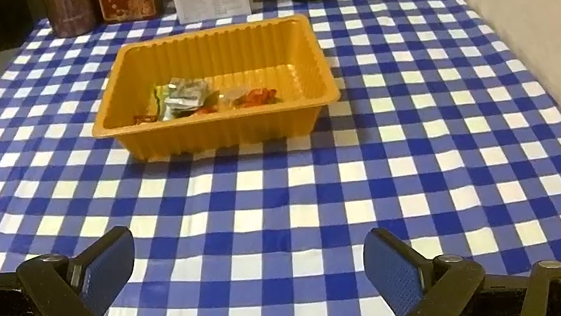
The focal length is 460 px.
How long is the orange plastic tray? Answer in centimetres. 27.4
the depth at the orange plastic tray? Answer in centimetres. 65.3
